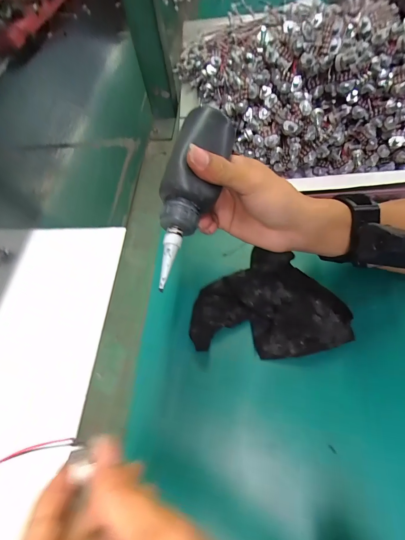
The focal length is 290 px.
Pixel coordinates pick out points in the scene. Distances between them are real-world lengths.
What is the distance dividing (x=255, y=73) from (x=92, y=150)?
30.9 cm

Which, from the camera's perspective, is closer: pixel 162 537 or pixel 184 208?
pixel 162 537

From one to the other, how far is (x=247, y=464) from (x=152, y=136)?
50.2 centimetres

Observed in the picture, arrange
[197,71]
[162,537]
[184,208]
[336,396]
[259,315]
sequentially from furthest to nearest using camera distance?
[197,71], [336,396], [259,315], [184,208], [162,537]

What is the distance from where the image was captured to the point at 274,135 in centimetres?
34.6

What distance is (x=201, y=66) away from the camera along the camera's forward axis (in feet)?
1.563

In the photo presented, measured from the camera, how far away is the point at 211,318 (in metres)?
0.310

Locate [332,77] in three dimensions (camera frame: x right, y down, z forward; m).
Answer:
(0.150, -0.221, 0.334)

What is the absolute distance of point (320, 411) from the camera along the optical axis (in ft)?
1.256

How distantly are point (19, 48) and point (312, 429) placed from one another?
3.355 feet

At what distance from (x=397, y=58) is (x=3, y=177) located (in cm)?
89.4

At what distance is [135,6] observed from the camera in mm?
364

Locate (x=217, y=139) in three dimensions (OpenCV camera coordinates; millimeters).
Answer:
(12, -108, 239)

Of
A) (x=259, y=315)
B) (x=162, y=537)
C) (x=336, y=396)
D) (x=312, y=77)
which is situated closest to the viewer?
(x=162, y=537)

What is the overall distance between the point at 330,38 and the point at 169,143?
0.252 metres

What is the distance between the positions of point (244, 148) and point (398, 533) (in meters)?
0.476

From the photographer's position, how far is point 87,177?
543 millimetres

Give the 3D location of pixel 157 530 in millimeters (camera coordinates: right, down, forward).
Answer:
(-19, 112, 125)

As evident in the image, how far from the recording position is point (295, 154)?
1.198 feet

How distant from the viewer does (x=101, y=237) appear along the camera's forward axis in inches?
16.06

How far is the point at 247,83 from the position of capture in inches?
14.11

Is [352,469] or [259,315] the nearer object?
[259,315]
